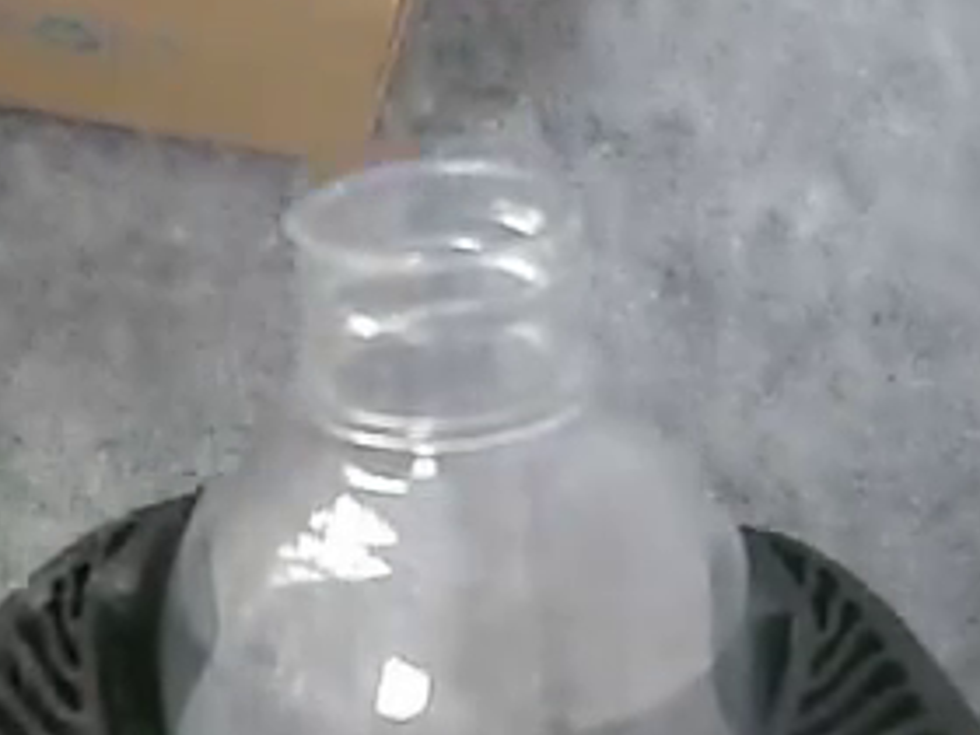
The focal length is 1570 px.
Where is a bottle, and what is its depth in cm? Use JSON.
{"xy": [456, 614], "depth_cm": 12.0}
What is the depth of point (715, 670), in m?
0.12
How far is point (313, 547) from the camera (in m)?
0.12
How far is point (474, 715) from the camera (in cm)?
11.8
